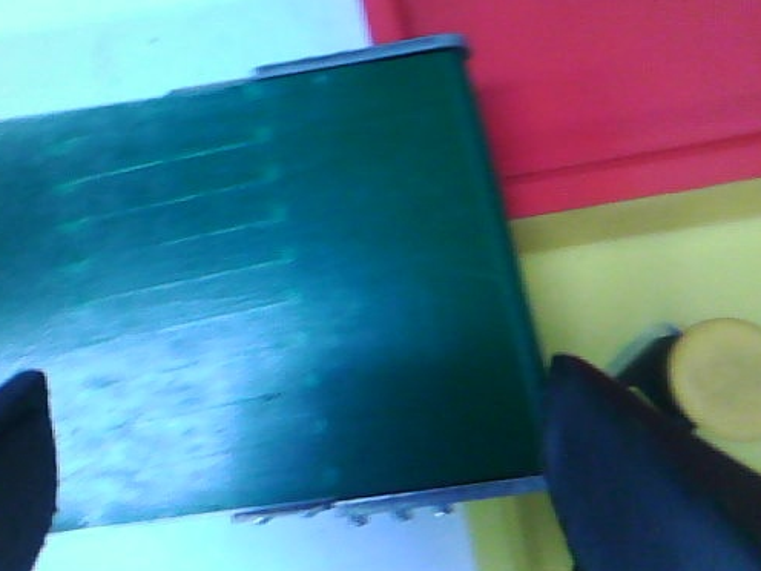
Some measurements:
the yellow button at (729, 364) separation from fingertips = 18.1cm
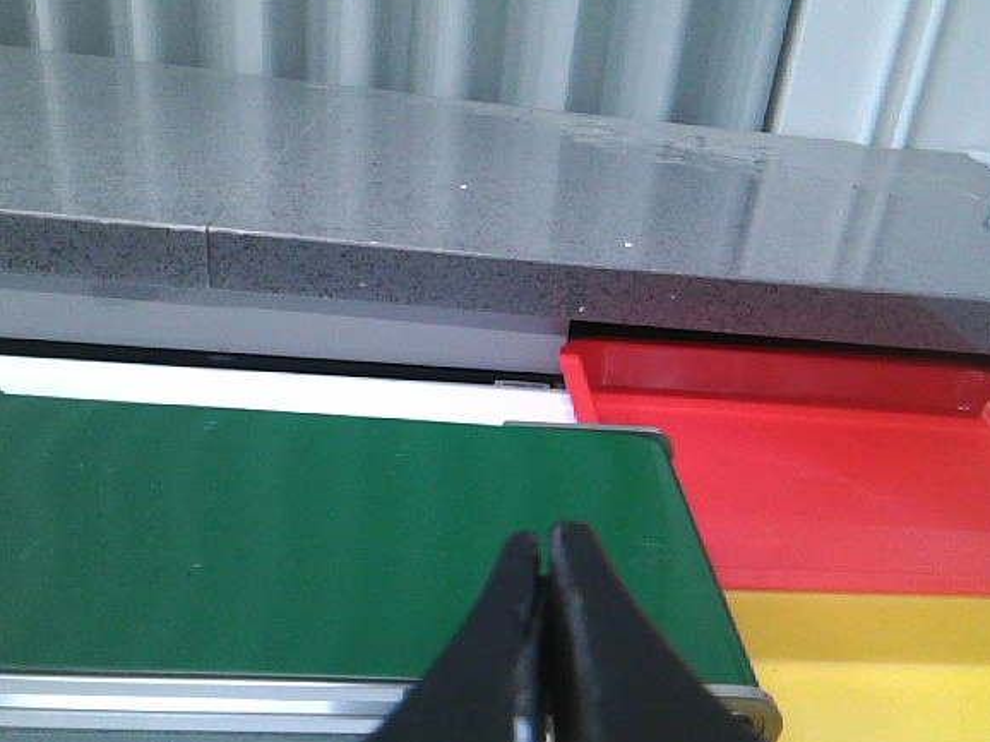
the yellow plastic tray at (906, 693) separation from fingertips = 30.2cm
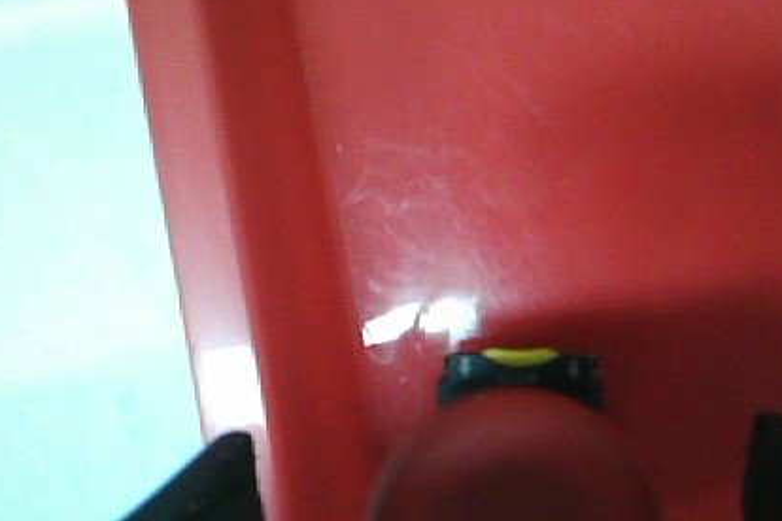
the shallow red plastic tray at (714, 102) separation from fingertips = 10.6cm
